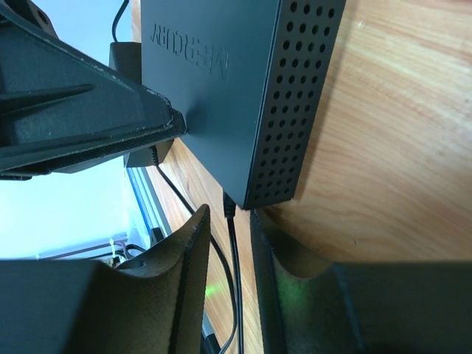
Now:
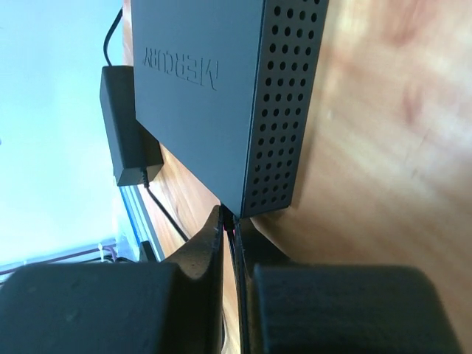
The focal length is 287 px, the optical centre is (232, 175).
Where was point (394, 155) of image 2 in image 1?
[449, 44]
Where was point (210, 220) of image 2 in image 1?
on the gripper
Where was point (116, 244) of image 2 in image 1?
[128, 238]
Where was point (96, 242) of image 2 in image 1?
[108, 237]
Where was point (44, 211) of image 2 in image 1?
[55, 204]
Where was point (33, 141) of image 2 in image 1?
hidden
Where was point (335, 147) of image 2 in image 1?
[368, 61]
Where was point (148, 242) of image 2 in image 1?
[159, 228]
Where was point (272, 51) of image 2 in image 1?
moved
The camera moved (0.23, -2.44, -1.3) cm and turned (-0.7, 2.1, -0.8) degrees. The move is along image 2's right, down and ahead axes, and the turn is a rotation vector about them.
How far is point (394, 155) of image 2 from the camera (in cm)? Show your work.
Same point in image 1: (449, 44)
Lens distortion: small
Without the rotation = (449, 44) rotated by (0.7, -2.1, 0.8) degrees = (436, 46)
Disparity in y = 46 - 155 = -109 px
Pixels from centre = 46 - 175 = -129 px
Depth = (focal length * move down - pixels from centre * move ahead) / disparity = (287 * (-2.44) - (-129) * (-1.3)) / (-109) = (-700.28 - 167.7) / (-109) = -867.98 / (-109) = 8.0 cm
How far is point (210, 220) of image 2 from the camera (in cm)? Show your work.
Same point in image 1: it moves with the camera, so can't triangulate
Depth: about 12.5 cm
